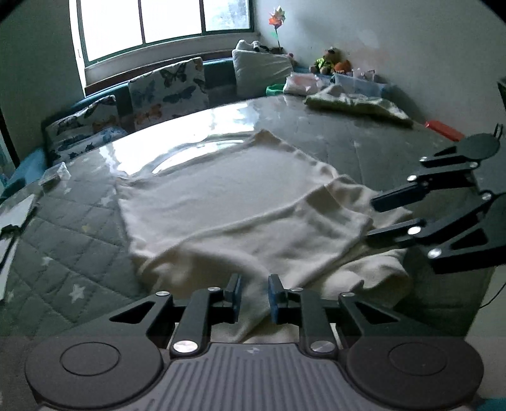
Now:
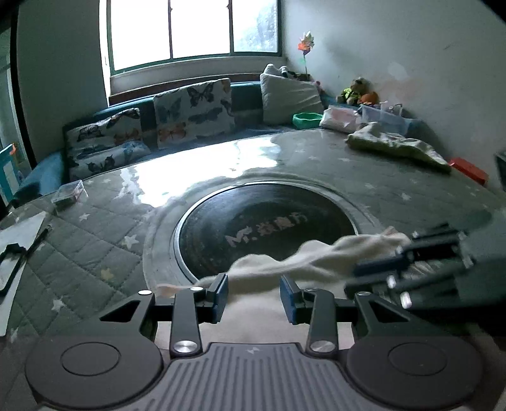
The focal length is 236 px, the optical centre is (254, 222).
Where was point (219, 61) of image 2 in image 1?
[191, 41]
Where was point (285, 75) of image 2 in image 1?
[257, 49]
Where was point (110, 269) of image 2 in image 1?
[89, 224]
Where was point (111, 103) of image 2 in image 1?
[87, 94]
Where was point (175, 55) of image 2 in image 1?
[147, 40]
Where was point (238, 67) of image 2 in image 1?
[211, 46]
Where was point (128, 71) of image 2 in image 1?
[101, 61]
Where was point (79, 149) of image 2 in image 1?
[59, 142]
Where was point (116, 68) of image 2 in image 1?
[90, 59]
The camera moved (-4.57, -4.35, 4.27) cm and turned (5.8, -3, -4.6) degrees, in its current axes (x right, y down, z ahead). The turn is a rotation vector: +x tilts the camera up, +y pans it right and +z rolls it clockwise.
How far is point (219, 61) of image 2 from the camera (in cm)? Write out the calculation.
Match in image 1: (191, 41)
Lens distortion: too large to triangulate
Estimated depth ≈ 211.8 cm
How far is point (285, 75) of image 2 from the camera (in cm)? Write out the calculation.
Match in image 1: (257, 49)
Lens distortion: too large to triangulate
Estimated depth ≈ 186.4 cm
